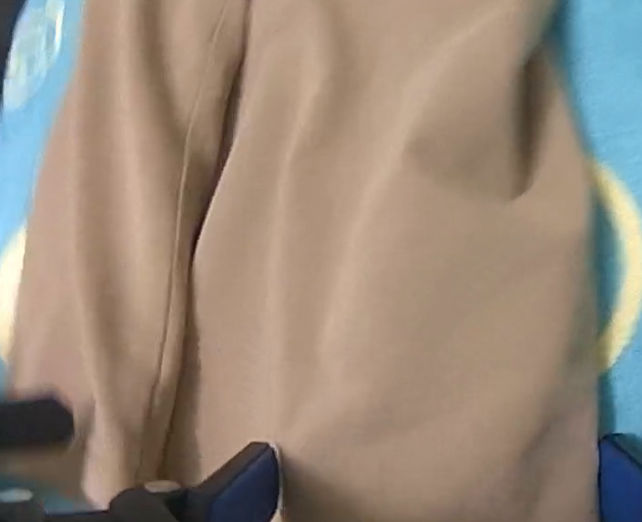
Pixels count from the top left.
**Tell me the distance from the camera to the spot at (x=117, y=196). I need it in mm. Roughly is fine.**
234

**How far does the camera sit from the spot at (x=628, y=203) (mm)? Roughly is fine.**
162

**What depth would a depth sensor at the camera report for the spot at (x=543, y=473) (mm)? Roughly is fine.**
131

**How far is the spot at (x=531, y=305) from where the picture was taken (mm)? Roughly is fine.**
141

**Which is farther from the spot the photo was taken from, the spot at (x=341, y=350) or the spot at (x=224, y=39)?**
spot at (x=224, y=39)

